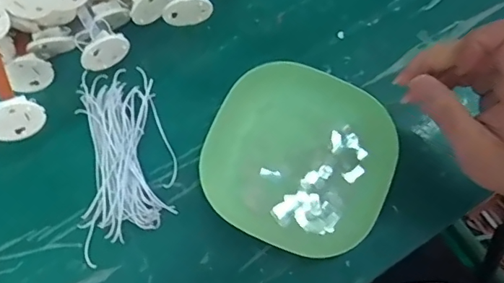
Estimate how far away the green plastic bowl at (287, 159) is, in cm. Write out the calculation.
Endpoints: (213, 121), (386, 196)
True size ~ 14.9 cm
Size in the image = sqrt((386 - 213)**2 + (196 - 121)**2) = 189 px
Focal length ~ 500 px
Distance from the camera = focal length * true size / size in the image = 500 * 14.9 / 189 = 39.4 cm
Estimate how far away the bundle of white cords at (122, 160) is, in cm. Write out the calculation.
Endpoints: (86, 70), (91, 268)
True size ~ 15.8 cm
Size in the image = sqrt((91 - 86)**2 + (268 - 70)**2) = 198 px
Distance from the camera = focal length * true size / size in the image = 500 * 15.8 / 198 = 39.9 cm
